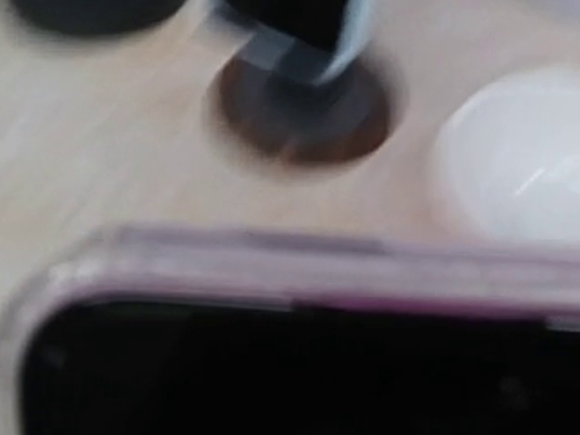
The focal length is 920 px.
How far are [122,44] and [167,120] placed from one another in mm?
63

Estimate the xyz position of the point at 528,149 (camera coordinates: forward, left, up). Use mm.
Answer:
(400, -105, 30)

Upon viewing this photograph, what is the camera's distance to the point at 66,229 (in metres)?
0.409

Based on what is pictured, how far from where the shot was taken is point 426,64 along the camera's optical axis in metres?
0.479

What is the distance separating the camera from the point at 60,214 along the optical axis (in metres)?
0.415

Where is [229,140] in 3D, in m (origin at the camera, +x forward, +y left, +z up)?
(0.443, 0.029, 0.037)

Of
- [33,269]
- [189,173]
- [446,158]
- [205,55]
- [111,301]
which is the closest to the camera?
[111,301]

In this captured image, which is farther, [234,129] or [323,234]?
[234,129]

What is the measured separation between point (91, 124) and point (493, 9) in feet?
0.759

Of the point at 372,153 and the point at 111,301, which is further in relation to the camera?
the point at 372,153

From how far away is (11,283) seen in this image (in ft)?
1.284

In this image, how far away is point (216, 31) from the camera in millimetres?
492

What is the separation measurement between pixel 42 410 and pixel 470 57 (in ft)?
1.425

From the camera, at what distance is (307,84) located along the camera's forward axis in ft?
1.478

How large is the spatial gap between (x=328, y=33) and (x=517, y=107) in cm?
8.9

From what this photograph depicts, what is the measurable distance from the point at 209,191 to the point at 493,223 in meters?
0.130

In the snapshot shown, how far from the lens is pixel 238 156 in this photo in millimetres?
437

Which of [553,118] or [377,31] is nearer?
[553,118]

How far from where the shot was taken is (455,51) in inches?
19.07

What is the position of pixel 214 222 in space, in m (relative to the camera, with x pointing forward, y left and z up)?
(0.413, 0.034, -0.002)

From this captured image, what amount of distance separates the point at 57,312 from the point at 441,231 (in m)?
0.347

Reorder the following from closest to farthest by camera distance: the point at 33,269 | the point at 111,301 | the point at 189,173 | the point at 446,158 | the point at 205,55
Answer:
the point at 111,301
the point at 446,158
the point at 33,269
the point at 189,173
the point at 205,55

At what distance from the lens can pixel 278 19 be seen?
15.52 inches
